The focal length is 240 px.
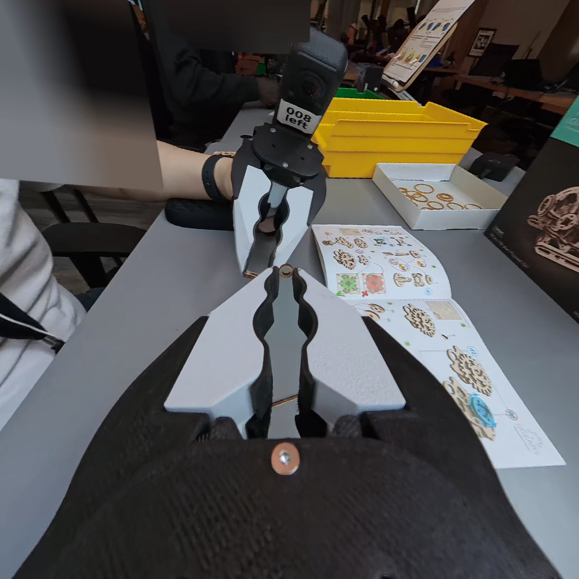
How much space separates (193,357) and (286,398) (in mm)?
133

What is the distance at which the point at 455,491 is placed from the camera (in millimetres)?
46

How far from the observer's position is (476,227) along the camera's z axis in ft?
1.24

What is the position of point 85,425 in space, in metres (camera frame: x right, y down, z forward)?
(-0.145, 0.097, 0.173)

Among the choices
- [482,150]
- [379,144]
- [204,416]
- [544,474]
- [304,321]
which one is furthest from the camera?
[482,150]

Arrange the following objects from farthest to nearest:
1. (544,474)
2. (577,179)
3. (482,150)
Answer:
(482,150)
(577,179)
(544,474)

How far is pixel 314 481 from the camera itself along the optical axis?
0.154 ft

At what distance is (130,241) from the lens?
0.48 meters

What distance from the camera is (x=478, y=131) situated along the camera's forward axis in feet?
1.47

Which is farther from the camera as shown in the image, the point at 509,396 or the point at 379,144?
the point at 379,144

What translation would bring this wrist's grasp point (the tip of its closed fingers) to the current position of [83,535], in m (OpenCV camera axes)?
(-0.033, 0.054, -0.112)

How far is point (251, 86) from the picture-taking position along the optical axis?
0.88 m

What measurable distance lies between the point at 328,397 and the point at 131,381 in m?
0.19

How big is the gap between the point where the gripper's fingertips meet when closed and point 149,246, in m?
0.25

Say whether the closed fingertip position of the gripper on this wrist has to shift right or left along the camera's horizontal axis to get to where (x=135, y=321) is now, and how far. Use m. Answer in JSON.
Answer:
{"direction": "left", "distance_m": 0.148}

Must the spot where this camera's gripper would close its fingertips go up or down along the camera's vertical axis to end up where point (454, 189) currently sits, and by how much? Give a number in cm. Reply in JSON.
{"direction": "up", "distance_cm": 18.4}

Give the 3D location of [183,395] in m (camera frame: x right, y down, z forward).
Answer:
(-0.029, 0.029, 0.067)

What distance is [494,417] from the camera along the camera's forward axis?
7.42 inches

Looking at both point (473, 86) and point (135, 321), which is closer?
point (135, 321)

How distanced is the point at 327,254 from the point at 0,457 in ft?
1.01

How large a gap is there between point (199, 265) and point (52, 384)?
0.543 feet

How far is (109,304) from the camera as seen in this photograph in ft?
0.82

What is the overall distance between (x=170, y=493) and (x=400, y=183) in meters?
0.57

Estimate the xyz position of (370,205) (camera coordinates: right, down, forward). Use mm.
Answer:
(141, -147, 423)

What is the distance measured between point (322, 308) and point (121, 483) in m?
0.08

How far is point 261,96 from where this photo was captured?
91.5 cm

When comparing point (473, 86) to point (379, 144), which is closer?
point (379, 144)
